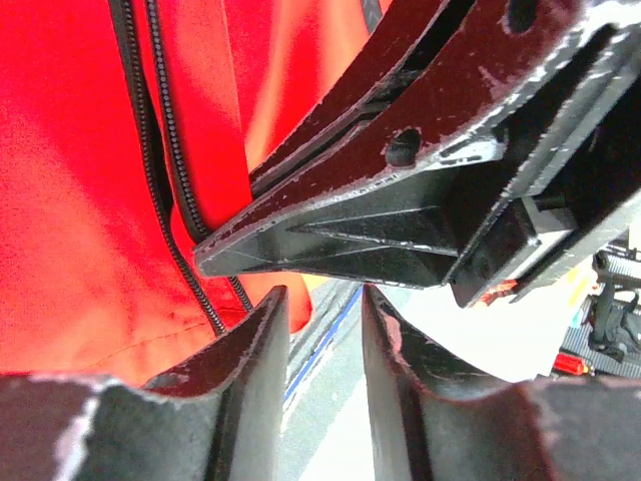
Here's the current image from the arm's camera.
1. How far away from the viewer does point (521, 282) sit? [centimeters] Format: JSON
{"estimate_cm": 12.0}
2. How far apart are point (583, 62) and point (224, 192) in real space, point to point? [centimeters] Format: JSON
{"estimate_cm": 9.5}
3. Is point (395, 363) or point (224, 192) the nearer one? Format: JSON
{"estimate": "point (395, 363)"}
